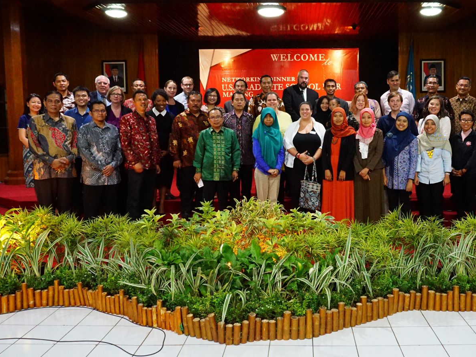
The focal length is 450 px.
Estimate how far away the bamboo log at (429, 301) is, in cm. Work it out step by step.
Endpoints: (426, 287), (424, 310)
Real size ~ 16.4 cm
Size in the image = sqrt((426 - 424)**2 + (310 - 287)**2) = 23 px
Distance = focal length * real size / size in the image = 450 * 16.4 / 23 = 320.9 cm
